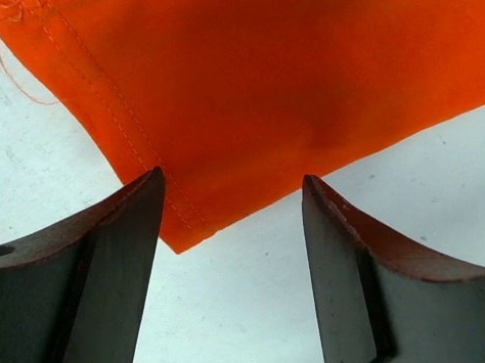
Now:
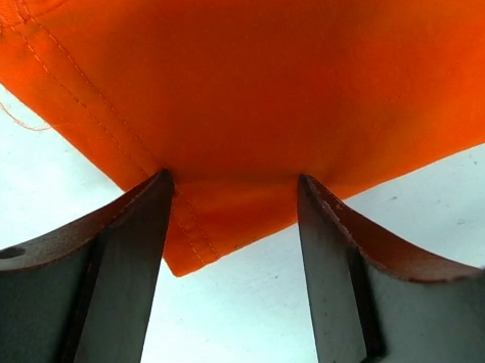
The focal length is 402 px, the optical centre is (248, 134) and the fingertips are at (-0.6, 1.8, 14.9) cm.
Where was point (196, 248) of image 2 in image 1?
[192, 226]
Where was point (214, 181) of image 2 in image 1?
[206, 158]
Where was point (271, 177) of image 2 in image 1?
[258, 154]
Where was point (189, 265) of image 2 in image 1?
[186, 241]
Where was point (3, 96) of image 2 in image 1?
[20, 72]
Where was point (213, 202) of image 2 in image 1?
[206, 181]
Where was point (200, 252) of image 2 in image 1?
[195, 228]
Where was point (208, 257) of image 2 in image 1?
[203, 232]
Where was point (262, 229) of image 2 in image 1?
[253, 204]
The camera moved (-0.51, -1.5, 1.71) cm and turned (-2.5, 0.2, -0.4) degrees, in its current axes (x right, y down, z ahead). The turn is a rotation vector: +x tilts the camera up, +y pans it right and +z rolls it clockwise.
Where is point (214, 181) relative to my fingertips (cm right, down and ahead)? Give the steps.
Match in image 1: (206, 158)
Lens distortion: small
With the camera's turn undone = (206, 158) rotated by (2.5, -0.2, 0.4) degrees = (205, 140)
Shift in y = 140 - 181 = -41 px
Pixels from centre = 140 - 134 = 6 px
Depth = (focal length * move down - pixels from centre * move ahead) / shift = (402 * (-1.5) - 6 * 1.71) / (-41) = (-603 - 10.26) / (-41) = -613.26 / (-41) = 15.0 cm
Right of the camera = (x - centre x) * depth / focal length = (214 - 248) * 15.0 / 402 = -1.3 cm
Down from the camera = (y - centre y) * depth / focal length = (181 - 134) * 15.0 / 402 = 1.8 cm
Offset = (right, down, depth) - fingertips = (-1.3, 1.8, 15.0) - (-0.6, 1.8, 14.9) = (-0.7, 0.0, 0.1) cm
Between the fingers? yes
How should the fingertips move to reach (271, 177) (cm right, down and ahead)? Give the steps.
Match in image 1: (258, 154)
Lens distortion: small
With the camera's turn undone = (258, 154) rotated by (2.5, -0.2, 0.4) degrees = (257, 137)
Shift in y = 137 - 177 = -40 px
Pixels from centre = 137 - 134 = 3 px
Depth = (focal length * move down - pixels from centre * move ahead) / shift = (402 * (-1.5) - 3 * 1.71) / (-40) = (-603 - 5.13) / (-40) = -608.13 / (-40) = 15.2 cm
Right of the camera = (x - centre x) * depth / focal length = (271 - 248) * 15.2 / 402 = 0.9 cm
Down from the camera = (y - centre y) * depth / focal length = (177 - 134) * 15.2 / 402 = 1.6 cm
Offset = (right, down, depth) - fingertips = (0.9, 1.6, 15.2) - (-0.6, 1.8, 14.9) = (1.5, -0.2, 0.3) cm
Between the fingers? yes
